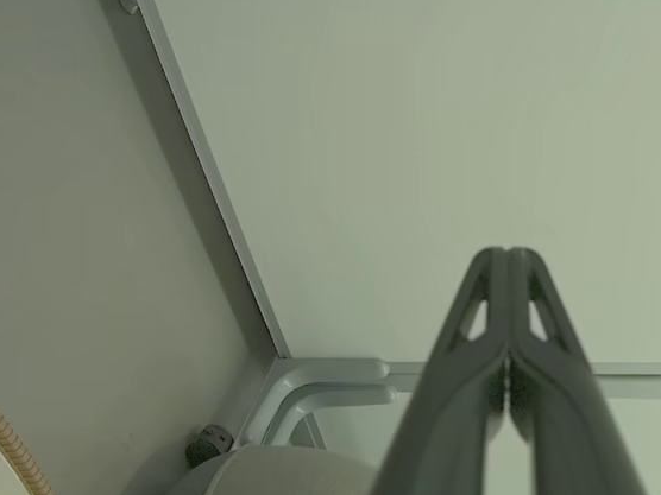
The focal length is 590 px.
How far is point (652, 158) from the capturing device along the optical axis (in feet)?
1.97

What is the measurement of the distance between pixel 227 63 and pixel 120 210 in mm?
218

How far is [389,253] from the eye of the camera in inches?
31.51

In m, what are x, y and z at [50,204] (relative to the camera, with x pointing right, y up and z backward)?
(-0.279, 0.045, -0.679)

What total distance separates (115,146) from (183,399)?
350 mm

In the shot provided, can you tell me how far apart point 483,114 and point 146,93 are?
43.0cm

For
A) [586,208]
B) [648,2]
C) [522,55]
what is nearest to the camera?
[648,2]

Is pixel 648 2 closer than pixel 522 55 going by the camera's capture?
Yes

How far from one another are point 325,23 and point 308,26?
1.9cm

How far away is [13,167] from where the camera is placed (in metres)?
0.64

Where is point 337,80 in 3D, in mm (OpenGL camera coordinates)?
(9, 192, -676)

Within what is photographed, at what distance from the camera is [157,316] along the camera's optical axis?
2.717 ft

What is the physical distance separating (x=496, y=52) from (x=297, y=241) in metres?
0.38

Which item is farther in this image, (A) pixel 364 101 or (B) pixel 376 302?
(B) pixel 376 302

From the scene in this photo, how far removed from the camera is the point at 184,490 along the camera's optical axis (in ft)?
2.59

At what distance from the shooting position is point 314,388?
990 mm

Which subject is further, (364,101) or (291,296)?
(291,296)

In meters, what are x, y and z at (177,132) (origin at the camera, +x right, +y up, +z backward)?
(-0.199, 0.158, -0.858)

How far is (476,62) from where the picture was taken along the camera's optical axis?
0.61 m

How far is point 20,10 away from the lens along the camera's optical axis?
64.2cm

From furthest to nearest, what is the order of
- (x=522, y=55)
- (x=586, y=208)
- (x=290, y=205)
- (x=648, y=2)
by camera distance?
(x=290, y=205), (x=586, y=208), (x=522, y=55), (x=648, y=2)

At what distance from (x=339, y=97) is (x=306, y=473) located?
46.2 cm

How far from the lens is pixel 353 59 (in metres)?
0.66
